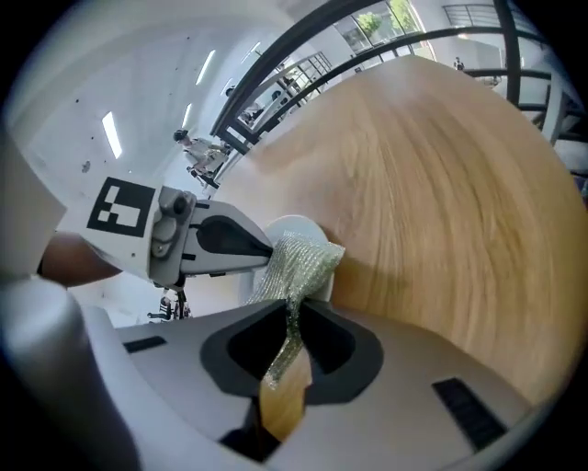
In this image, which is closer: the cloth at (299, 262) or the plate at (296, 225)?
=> The cloth.
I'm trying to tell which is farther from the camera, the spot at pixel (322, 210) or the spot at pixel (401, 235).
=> The spot at pixel (322, 210).
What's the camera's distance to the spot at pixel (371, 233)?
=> 4.3 inches.
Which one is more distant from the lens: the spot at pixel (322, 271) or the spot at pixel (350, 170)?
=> The spot at pixel (350, 170).
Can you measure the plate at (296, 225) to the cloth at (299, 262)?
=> 2.1 inches.
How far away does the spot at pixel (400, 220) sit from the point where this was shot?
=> 3.8 inches.
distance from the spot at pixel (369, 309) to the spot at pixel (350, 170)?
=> 5.7 inches.
